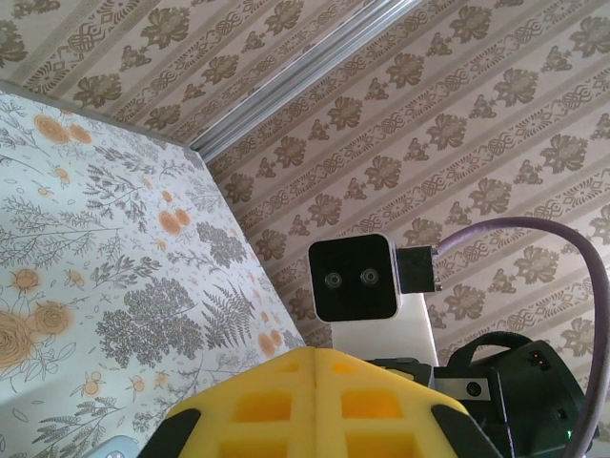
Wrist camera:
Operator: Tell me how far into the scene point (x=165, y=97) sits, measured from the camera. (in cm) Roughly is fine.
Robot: 62 centimeters
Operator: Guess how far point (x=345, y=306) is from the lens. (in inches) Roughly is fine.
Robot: 7 inches
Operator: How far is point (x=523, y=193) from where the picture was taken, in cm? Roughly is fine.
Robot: 64 centimeters
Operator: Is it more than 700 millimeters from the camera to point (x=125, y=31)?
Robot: nope
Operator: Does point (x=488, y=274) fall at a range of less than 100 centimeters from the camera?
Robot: yep
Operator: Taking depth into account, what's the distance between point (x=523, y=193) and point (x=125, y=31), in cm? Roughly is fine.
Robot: 66 centimeters
